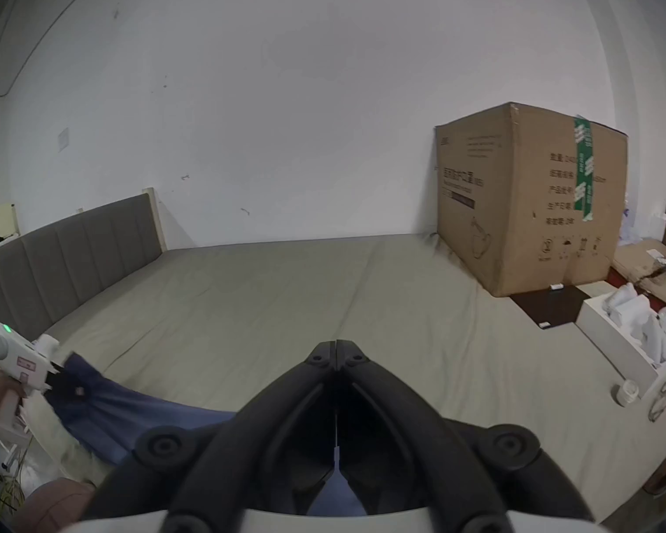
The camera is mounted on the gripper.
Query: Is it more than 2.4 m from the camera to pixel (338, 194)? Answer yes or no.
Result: No
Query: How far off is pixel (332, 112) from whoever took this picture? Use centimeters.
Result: 95.1
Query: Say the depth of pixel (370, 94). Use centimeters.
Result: 90.2
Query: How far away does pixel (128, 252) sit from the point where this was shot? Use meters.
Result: 0.972
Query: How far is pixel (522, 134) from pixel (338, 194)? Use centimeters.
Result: 81.5
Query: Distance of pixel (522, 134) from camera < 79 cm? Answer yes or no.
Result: Yes
